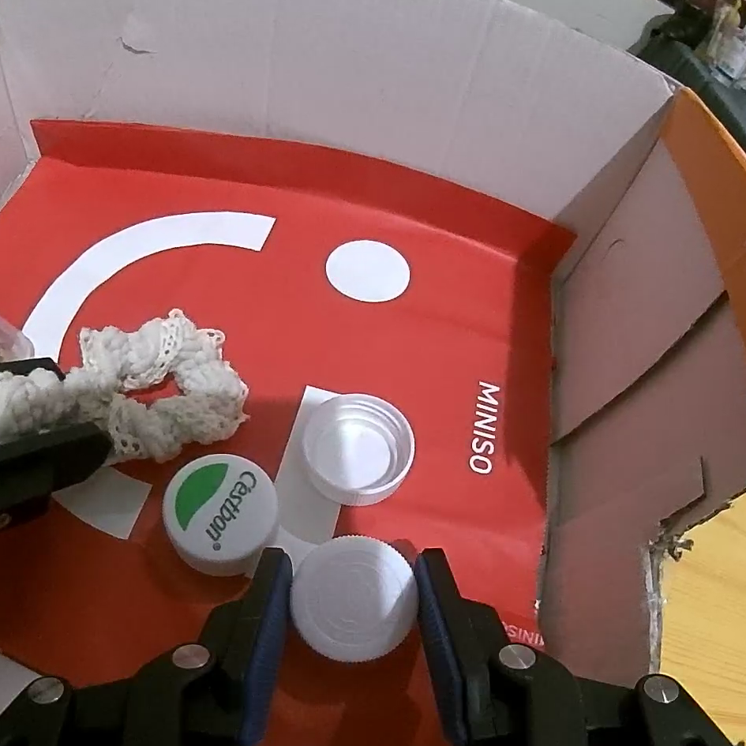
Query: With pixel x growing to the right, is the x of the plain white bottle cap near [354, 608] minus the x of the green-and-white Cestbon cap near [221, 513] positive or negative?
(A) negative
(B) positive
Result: B
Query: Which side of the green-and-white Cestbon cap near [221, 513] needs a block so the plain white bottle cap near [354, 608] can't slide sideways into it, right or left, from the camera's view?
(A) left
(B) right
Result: B
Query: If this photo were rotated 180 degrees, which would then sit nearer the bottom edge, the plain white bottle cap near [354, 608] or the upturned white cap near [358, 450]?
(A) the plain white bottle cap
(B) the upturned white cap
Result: B
